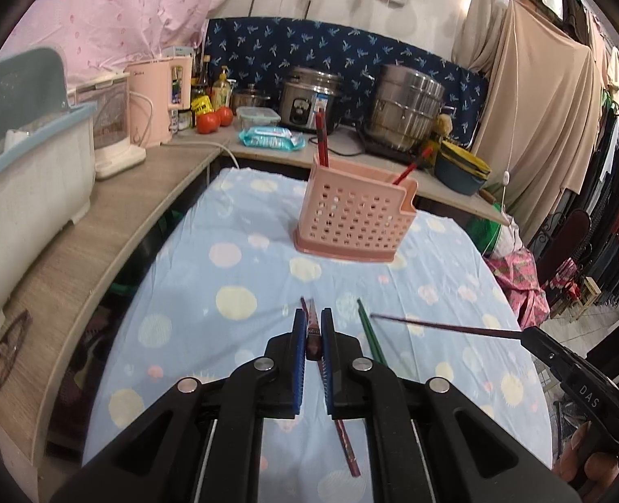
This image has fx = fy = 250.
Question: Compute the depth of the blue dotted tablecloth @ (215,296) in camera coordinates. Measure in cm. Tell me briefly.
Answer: Relative to the camera, the blue dotted tablecloth @ (215,296) sits at a depth of 30.4cm.

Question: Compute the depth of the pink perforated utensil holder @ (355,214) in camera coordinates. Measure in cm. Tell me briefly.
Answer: Relative to the camera, the pink perforated utensil holder @ (355,214) sits at a depth of 36.5cm.

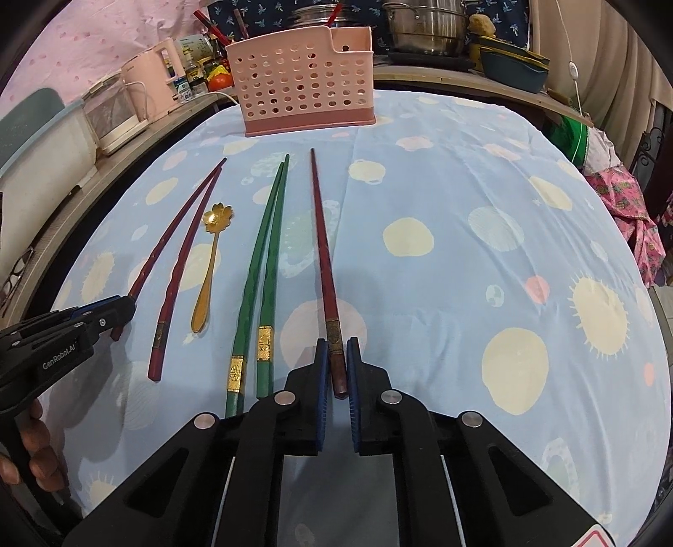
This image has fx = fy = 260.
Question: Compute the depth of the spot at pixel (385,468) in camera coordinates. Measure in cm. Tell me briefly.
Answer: Relative to the camera, the spot at pixel (385,468) sits at a depth of 9.1cm.

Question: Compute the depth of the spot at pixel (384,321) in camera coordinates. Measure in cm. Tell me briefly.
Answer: Relative to the camera, the spot at pixel (384,321) sits at a depth of 13.4cm.

